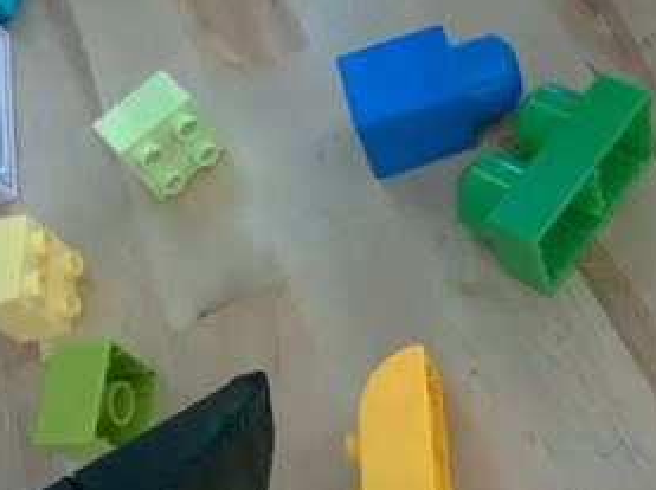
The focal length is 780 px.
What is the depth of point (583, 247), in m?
0.249
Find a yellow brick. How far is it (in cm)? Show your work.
Location: (24, 268)
Edge pixels: (14, 339), (34, 220)
Span in pixels = √((34 − 14)² + (339 − 220)²) = 121 px
True span ≈ 4.1 cm
Depth = focal length × true span / span in pixels = 780 × 4.1 / 121 = 26.4 cm
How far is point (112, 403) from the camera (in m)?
0.230
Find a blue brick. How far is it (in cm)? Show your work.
Location: (429, 88)
Edge pixels: (352, 120), (516, 66)
Span in pixels = √((516 − 352)² + (120 − 66)²) = 173 px
True span ≈ 5.8 cm
Depth = focal length × true span / span in pixels = 780 × 5.8 / 173 = 26.2 cm
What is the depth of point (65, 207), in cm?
29.4
